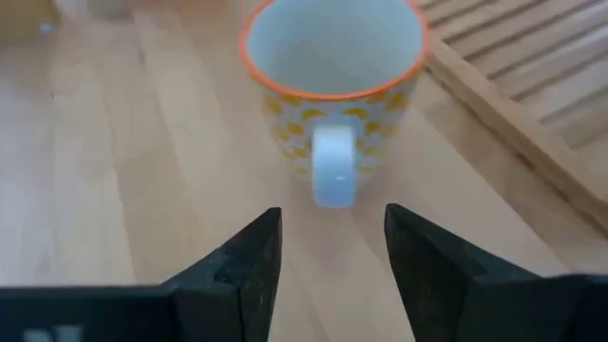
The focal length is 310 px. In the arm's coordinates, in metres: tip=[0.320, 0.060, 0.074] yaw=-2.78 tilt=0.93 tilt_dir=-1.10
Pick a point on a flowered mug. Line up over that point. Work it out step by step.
Flowered mug: pixel (332, 51)
Where the gripper would land: (342, 282)
Error right in the image ≈ 0.005 m (as if seen from straight overhead; perspective puts the point's pixel left of the landing spot)
Error up in the image ≈ 0.087 m
Image right, in the arm's axes = (cos(yaw), sin(yaw)) = (cos(-2.78), sin(-2.78)) = (-0.935, -0.354)
Image up, in the arm's axes = (-sin(yaw), cos(yaw)) = (0.354, -0.935)
Move = error right * image right + error up * image up = 0.005 * (-0.935, -0.354) + 0.087 * (0.354, -0.935) = (0.026, -0.083) m
Target = tip + move = (0.320, 0.060) + (0.026, -0.083) = (0.346, -0.023) m
Length of the move = sqrt(0.026^2 + (-0.083)^2) = 0.087 m
Lined up before moving (within 0.02 m)? 0.087 >= 0.02, so no
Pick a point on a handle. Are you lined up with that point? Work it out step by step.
Handle: pixel (334, 136)
Where the gripper would land: (342, 282)
Error right in the image ≈ 0.003 m
Error up in the image ≈ 0.033 m
Image right, in the arm's axes = (cos(yaw), sin(yaw)) = (cos(-2.78), sin(-2.78)) = (-0.935, -0.354)
Image up, in the arm's axes = (-sin(yaw), cos(yaw)) = (0.354, -0.935)
Move = error right * image right + error up * image up = 0.003 * (-0.935, -0.354) + 0.033 * (0.354, -0.935) = (0.009, -0.032) m
Target = tip + move = (0.320, 0.060) + (0.009, -0.032) = (0.329, 0.028) m
Length of the move = sqrt(0.009^2 + (-0.032)^2) = 0.033 m
Lined up (within 0.02 m)? 0.033 >= 0.02, so no
